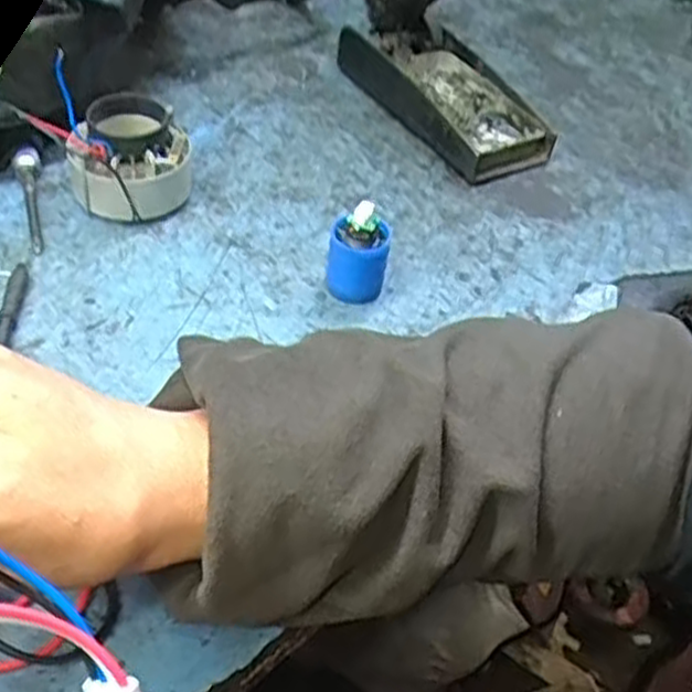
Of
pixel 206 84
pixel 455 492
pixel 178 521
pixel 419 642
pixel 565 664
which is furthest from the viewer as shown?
pixel 565 664

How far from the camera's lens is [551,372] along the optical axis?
1.050 ft

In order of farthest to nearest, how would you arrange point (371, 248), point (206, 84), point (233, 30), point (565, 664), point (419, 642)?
point (565, 664) → point (419, 642) → point (233, 30) → point (206, 84) → point (371, 248)

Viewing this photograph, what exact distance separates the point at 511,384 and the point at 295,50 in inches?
16.13

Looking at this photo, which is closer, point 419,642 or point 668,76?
point 668,76

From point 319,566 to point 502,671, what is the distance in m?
0.925

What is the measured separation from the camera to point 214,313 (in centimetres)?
43.3

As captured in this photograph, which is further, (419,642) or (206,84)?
(419,642)

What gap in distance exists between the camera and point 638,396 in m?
0.323

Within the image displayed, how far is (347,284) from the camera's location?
17.37 inches

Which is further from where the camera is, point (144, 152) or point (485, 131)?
point (485, 131)

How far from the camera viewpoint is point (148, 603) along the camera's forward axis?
320 millimetres

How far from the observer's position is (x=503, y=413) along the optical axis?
31.3 cm

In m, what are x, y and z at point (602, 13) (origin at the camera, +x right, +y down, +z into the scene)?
(0.238, -0.309, 0.785)

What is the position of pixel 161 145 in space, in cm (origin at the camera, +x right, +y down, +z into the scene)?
(-10.1, -11.0, 45.9)

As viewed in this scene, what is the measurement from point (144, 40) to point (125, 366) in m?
0.327

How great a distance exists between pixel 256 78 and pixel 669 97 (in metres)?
0.321

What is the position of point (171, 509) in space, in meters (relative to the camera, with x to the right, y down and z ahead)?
(-0.053, 0.049, 0.255)

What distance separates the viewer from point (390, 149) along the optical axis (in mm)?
550

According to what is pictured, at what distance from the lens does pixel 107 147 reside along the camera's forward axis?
44.6cm

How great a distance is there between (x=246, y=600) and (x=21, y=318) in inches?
8.33

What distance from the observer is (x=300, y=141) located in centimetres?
54.5

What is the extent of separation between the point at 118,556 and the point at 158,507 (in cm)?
1.8
